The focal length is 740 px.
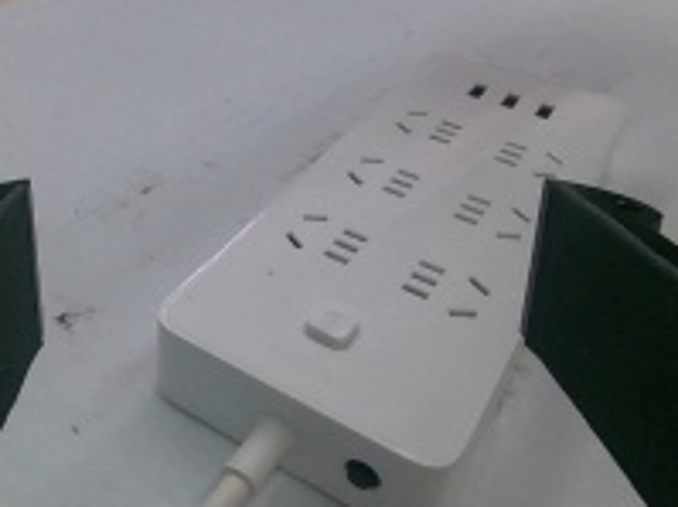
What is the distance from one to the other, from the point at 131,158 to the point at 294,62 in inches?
4.89

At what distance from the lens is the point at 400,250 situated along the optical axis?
23.2 centimetres

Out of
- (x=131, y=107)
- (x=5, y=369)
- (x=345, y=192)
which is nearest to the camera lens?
(x=5, y=369)

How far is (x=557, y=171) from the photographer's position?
0.916 ft

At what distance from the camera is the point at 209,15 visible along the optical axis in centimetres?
43.1

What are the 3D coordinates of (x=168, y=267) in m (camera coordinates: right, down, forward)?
(-0.061, 0.005, 0.257)

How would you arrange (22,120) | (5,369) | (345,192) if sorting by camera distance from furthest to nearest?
(22,120)
(345,192)
(5,369)

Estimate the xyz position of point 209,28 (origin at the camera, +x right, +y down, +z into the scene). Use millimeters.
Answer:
(-75, -130, 416)

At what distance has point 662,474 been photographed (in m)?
0.088

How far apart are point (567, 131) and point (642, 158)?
6.7 centimetres

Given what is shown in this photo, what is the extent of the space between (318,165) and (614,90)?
0.691 ft

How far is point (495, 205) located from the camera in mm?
258

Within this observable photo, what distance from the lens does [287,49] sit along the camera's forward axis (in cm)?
40.4

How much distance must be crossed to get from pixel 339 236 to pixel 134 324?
0.072m

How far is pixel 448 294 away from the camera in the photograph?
219 mm

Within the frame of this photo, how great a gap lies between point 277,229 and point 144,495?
0.088m

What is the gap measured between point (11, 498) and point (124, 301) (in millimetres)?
77

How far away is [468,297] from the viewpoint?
0.220 m

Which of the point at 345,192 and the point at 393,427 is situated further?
the point at 345,192

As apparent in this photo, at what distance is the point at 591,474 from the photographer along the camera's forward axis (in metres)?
0.216

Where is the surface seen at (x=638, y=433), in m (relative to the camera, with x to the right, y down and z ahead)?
(0.034, 0.021, 0.092)

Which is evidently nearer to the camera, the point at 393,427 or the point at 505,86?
the point at 393,427

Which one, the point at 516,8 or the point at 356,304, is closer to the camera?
the point at 356,304
